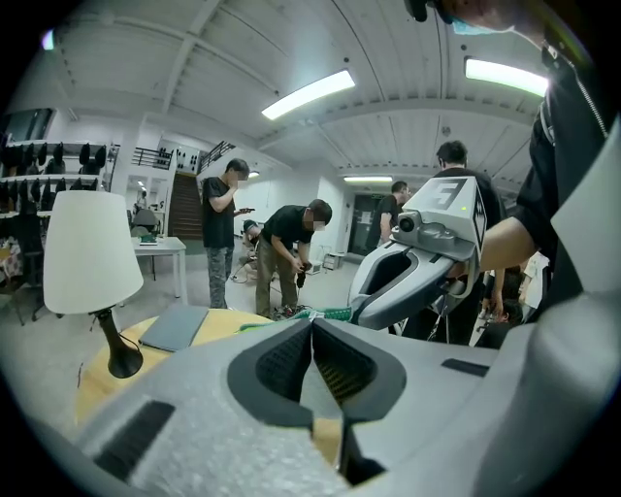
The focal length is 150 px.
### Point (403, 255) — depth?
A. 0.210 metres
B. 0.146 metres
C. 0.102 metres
B.

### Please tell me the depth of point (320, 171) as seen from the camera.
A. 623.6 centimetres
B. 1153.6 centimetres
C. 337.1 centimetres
C.

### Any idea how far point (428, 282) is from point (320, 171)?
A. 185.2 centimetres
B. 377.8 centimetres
B.

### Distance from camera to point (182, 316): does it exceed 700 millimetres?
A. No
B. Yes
A.

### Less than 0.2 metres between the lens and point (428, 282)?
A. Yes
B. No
A.

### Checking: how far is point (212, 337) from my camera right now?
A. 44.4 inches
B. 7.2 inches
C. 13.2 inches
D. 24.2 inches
C.

